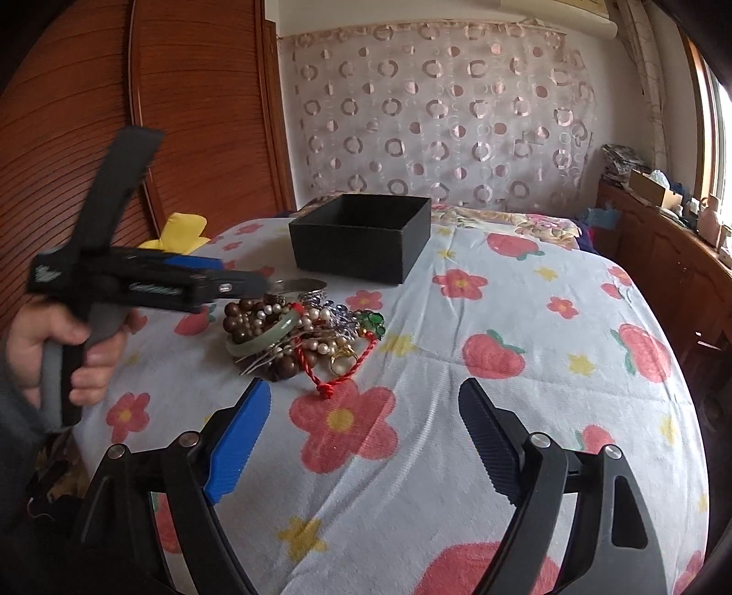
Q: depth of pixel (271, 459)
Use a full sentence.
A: Looking through the camera, pixel (271, 459) is about 14.1 cm away.
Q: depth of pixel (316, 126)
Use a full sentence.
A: Looking through the camera, pixel (316, 126) is about 190.4 cm away.
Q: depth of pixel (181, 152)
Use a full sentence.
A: Looking through the camera, pixel (181, 152) is about 72.9 cm away.
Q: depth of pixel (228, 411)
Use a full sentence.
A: Looking through the camera, pixel (228, 411) is about 8.5 cm away.
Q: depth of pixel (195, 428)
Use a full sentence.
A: Looking through the camera, pixel (195, 428) is about 15.6 cm away.
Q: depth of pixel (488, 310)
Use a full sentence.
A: Looking through the camera, pixel (488, 310) is about 23.5 cm away.
